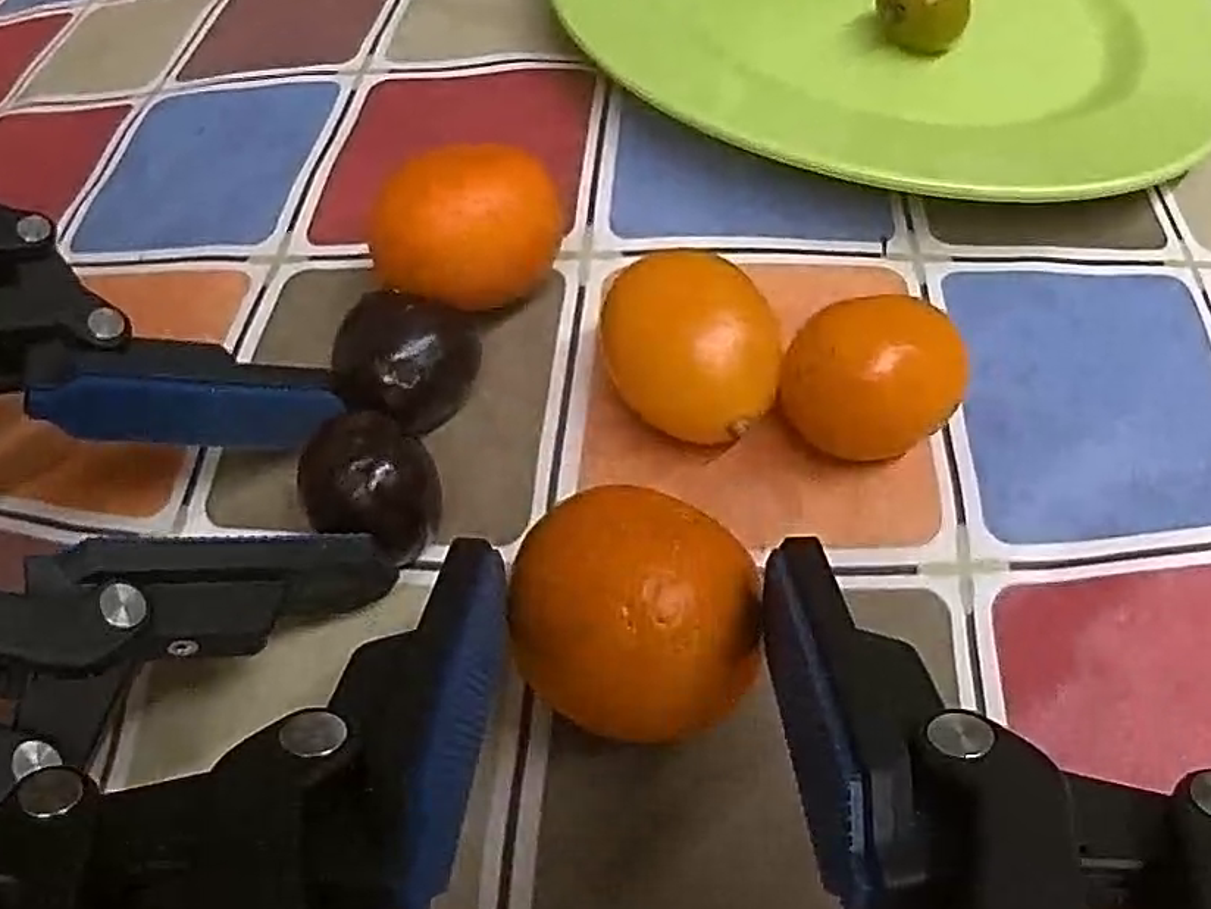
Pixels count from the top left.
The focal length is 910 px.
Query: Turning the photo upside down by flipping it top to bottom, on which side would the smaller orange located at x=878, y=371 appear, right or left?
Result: Right.
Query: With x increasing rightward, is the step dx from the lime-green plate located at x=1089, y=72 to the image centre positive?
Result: No.
